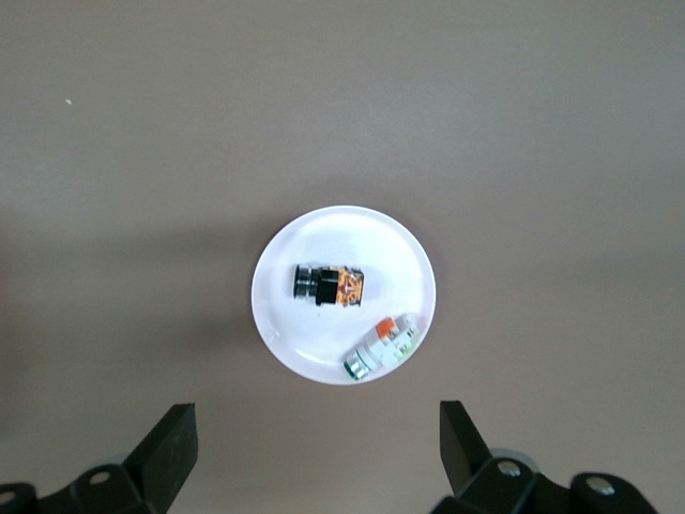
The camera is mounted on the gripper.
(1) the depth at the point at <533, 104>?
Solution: Its depth is about 40.5 cm.
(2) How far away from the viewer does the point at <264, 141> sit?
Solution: Maybe 39.9 cm.
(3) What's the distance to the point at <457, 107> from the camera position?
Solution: Approximately 40.2 cm.
